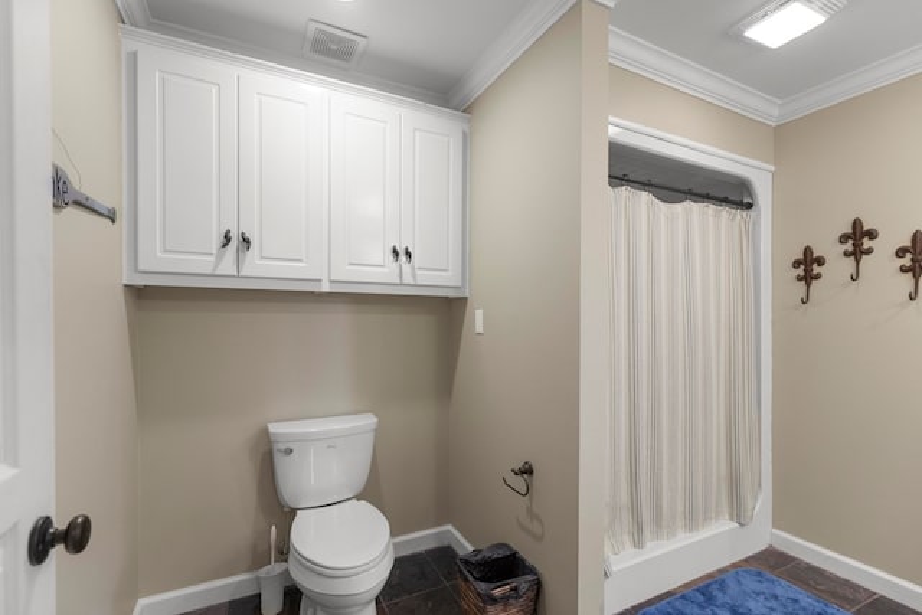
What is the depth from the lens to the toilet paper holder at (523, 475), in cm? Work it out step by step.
Opposite edges: (524, 461), (523, 497)
Real size parallel to the image plane ≈ 15.0 cm
Size in the image = √((524 - 523)² + (497 - 461)²) = 36 px
Focal length ≈ 440 px
Distance = focal length × real size / size in the image = 440 × 15.0 / 36 = 183.3 cm
